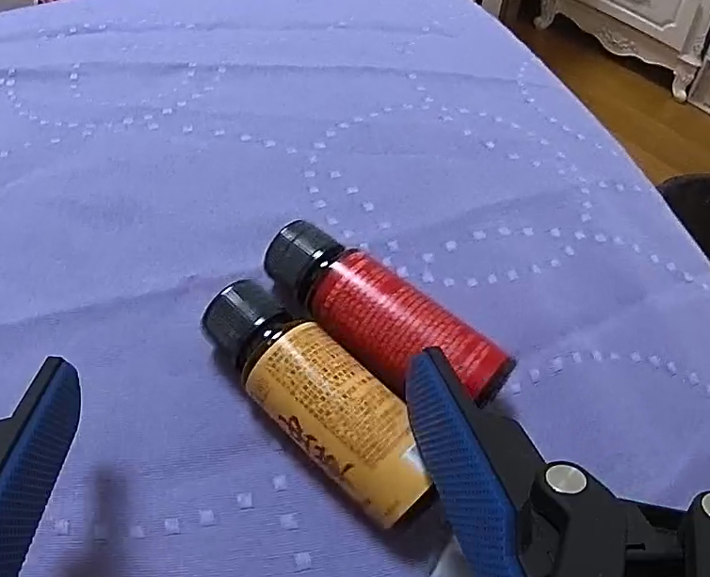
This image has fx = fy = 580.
Query: How much farther away does the point at (662,369) sit than the point at (282,486)? Roughly is fine.
Result: About 30mm further away.
Query: Depth order question: does the point at (246,533) come after the point at (559,436) going away from the camera?
Result: no
Query: Does the point at (324,566) sit beyond the 200mm mark from the camera?
Result: no
Query: Checking: how far is the point at (559,436) from the point at (324,566)? Roughly is fine.
Result: Somewhere around 70mm.
